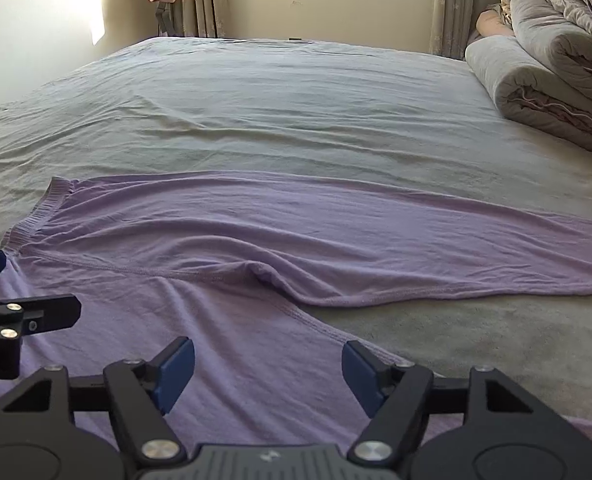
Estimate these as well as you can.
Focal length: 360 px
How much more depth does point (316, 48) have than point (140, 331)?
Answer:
about 93.9 cm
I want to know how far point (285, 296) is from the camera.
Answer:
about 23.4 cm
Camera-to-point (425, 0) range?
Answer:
about 186.4 cm
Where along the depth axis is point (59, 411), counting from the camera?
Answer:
about 5.7 cm
